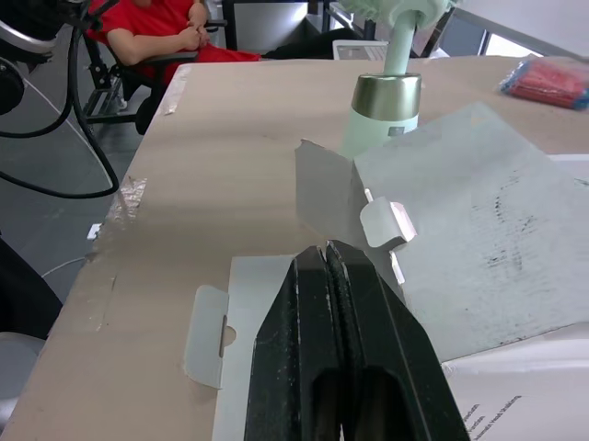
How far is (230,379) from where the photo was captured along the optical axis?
19.7 centimetres

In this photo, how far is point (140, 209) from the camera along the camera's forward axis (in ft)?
1.045

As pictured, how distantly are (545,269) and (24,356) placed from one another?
37.5 centimetres

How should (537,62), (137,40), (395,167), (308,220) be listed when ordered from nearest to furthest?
1. (395,167)
2. (308,220)
3. (537,62)
4. (137,40)

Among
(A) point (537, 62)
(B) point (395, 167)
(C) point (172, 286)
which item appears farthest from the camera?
(A) point (537, 62)

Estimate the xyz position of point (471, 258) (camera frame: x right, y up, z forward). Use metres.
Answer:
(0.072, -0.016, 0.147)

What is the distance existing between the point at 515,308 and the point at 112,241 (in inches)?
10.82

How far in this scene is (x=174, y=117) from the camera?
0.472 meters

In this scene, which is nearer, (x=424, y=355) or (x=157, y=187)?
(x=424, y=355)

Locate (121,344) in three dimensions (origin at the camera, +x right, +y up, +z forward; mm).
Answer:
(-103, -75, 213)

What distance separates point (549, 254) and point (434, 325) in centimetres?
4.8

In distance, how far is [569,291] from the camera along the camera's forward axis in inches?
4.59

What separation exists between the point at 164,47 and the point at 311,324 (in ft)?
3.984

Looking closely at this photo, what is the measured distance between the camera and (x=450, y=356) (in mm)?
121

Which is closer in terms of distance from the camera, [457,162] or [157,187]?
[457,162]

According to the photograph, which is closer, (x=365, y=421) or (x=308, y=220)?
(x=365, y=421)

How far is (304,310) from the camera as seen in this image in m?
0.068

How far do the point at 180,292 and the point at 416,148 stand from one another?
7.06 inches

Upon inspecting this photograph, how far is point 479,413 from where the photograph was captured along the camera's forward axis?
0.138m

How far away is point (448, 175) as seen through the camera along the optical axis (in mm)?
192

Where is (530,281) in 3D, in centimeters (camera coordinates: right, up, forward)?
(8.3, -2.2, 12.6)

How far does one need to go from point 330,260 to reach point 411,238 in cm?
9.6

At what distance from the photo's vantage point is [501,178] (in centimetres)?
17.0
